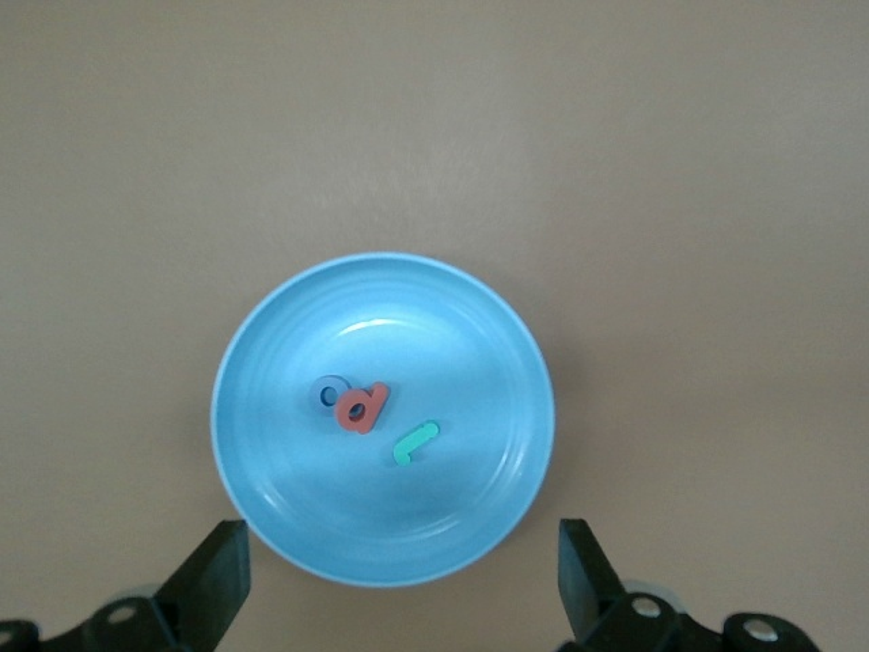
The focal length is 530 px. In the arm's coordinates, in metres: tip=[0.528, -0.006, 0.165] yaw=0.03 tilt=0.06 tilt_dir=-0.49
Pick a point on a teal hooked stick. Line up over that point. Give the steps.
Teal hooked stick: at (429, 428)
Where the gripper would land: (409, 401)
Offset right in the picture ~ 0.012 m
Offset up in the picture ~ -0.015 m
Picture right, in the arm's axes = (cos(yaw), sin(yaw)) = (cos(0.03), sin(0.03)) = (1.000, 0.030)
Picture up, in the arm's axes = (-sin(yaw), cos(yaw)) = (-0.030, 1.000)
Move = offset right * picture right + offset up * picture up = 0.012 * (1.000, 0.030) + (-0.015) * (-0.030, 1.000) = (0.012, -0.015) m
Target = tip + move = (0.528, -0.006) + (0.012, -0.015) = (0.540, -0.021) m
Length of the move = sqrt(0.012**2 + (-0.015)**2) = 0.019 m
Lined up before the move (within 0.02 m)? 0.019 < 0.02, so yes
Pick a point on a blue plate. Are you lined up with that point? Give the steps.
Blue plate: at (405, 322)
Where the gripper would land: (409, 401)
Offset right in the picture ~ -0.001 m
Offset up in the picture ~ 0.050 m
Picture right, in the arm's axes = (cos(yaw), sin(yaw)) = (cos(0.03), sin(0.03)) = (1.000, 0.030)
Picture up, in the arm's axes = (-sin(yaw), cos(yaw)) = (-0.030, 1.000)
Move = offset right * picture right + offset up * picture up = -0.001 * (1.000, 0.030) + 0.050 * (-0.030, 1.000) = (-0.003, 0.050) m
Target = tip + move = (0.528, -0.006) + (-0.003, 0.050) = (0.525, 0.044) m
Length of the move = sqrt((-0.003)**2 + 0.050**2) = 0.050 m
Lined up (within 0.02 m)? 0.050 >= 0.02, so no
